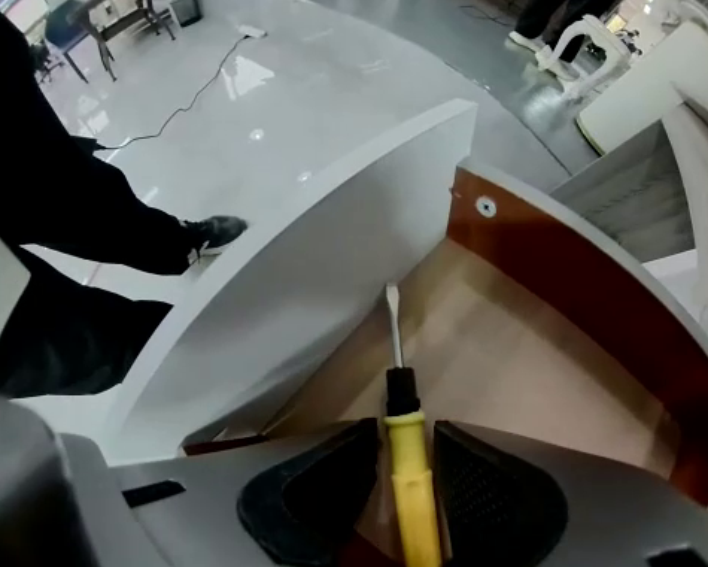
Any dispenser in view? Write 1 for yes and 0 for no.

0

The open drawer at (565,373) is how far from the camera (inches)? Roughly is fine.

3 in

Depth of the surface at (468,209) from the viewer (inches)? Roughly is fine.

4 in

